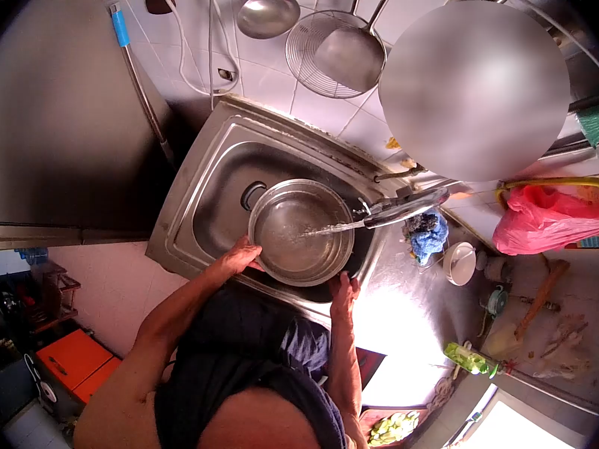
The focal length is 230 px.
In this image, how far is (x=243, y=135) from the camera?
625 millimetres

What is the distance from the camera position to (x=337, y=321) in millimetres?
529

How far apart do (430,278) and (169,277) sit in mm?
1421

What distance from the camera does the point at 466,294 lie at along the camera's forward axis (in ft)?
2.420

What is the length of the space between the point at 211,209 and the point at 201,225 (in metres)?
0.063

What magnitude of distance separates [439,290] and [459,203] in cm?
32.6

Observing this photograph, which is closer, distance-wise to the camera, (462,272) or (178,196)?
(178,196)

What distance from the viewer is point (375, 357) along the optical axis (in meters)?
0.738

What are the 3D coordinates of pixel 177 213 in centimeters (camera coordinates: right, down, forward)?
(-35.1, -3.5, 59.8)

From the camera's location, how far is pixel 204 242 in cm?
70.4

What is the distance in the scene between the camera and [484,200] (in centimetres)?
49.5

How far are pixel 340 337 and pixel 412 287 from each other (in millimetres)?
353

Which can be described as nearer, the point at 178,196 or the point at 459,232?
the point at 178,196

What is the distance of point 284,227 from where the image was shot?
2.515 feet

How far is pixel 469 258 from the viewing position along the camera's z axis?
0.663m

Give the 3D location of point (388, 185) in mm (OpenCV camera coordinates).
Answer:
(278, -124, 672)

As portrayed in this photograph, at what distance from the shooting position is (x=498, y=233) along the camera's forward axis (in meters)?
0.444

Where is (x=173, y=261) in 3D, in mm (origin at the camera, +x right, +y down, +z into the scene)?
(-368, 105, 593)

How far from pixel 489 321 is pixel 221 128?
1335mm

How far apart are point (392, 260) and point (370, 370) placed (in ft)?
1.446
